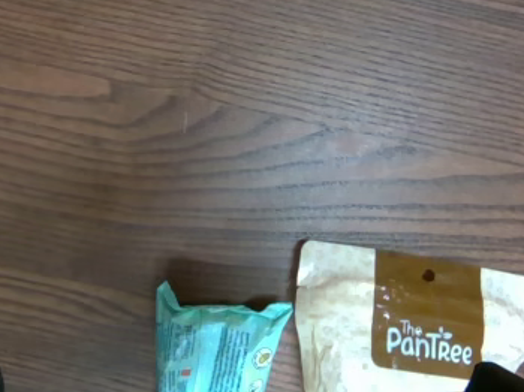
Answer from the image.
If a sheet were pulled sideways across the picture so it covered the green packet at (219, 340) before the PanTree pouch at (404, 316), which side would it come from, left or right?
left
If the image were mirrored left-to-right, which side would the PanTree pouch be on relative to the green packet at (219, 340), left or right?
left
